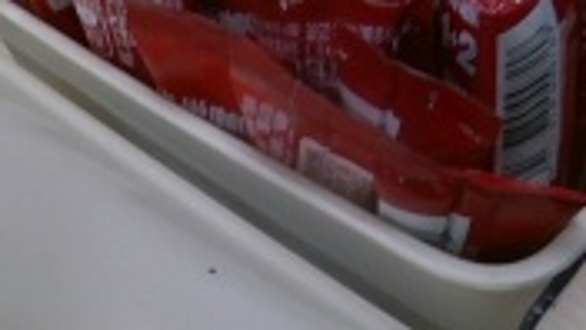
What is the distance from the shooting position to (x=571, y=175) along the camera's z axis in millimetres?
125

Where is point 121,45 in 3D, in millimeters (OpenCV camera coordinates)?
(-31, -22, 131)

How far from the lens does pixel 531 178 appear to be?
0.116m

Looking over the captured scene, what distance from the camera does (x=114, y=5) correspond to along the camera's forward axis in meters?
0.125

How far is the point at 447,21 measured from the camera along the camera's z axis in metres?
0.103

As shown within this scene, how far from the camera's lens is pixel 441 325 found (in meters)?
0.096

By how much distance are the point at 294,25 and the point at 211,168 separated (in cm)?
2.6

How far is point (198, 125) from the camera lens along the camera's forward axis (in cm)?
11.7

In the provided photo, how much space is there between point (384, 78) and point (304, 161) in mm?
17

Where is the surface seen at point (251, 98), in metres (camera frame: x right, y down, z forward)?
(-0.006, -0.010, 0.106)

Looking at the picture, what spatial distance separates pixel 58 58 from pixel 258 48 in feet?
0.159

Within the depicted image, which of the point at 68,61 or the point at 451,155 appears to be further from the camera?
the point at 68,61

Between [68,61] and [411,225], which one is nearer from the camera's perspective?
[411,225]

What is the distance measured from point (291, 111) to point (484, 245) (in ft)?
0.105

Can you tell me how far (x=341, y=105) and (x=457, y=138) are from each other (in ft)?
0.057

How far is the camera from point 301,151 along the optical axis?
0.345 ft

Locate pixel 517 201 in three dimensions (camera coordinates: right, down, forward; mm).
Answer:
(28, 5, 92)

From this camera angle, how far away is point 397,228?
0.320ft

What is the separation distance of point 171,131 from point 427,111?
3.9 cm

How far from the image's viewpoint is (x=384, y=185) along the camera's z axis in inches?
3.79
